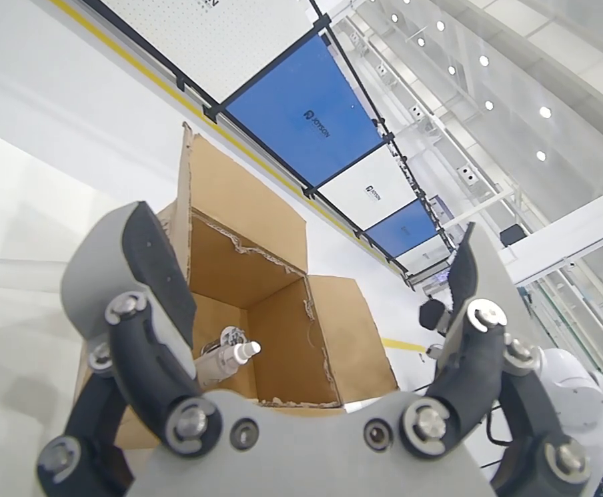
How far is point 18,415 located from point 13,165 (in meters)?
0.311

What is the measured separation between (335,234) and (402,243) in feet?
5.001

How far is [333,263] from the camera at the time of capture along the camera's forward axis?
3.115 meters

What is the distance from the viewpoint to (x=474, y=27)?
4.823 meters

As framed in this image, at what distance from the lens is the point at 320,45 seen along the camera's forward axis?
222.7 cm

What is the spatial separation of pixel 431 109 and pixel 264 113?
471.9cm

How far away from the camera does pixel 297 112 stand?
2.630 m

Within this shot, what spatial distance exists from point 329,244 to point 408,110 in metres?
4.065

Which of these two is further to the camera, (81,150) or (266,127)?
(266,127)

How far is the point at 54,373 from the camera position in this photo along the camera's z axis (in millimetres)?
355

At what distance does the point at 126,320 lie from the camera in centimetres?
7.5

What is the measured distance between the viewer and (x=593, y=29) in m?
3.397

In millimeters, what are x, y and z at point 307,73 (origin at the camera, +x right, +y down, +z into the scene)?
(43, -1388, 2382)

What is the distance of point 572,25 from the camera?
359.8 cm

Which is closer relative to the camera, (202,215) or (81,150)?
(202,215)

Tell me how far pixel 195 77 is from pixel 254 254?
229.2 centimetres

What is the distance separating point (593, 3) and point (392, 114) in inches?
127.43

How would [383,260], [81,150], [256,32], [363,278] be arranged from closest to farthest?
[81,150] < [256,32] < [363,278] < [383,260]

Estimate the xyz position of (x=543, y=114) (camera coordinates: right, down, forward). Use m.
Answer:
(3.826, -2.091, 4.589)

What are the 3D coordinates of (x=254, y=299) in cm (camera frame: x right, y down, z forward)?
(-9.0, 9.7, 62.9)

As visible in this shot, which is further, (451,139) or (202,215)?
(451,139)

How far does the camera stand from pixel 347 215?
3.917 metres

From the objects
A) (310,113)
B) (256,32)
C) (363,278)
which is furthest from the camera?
(363,278)
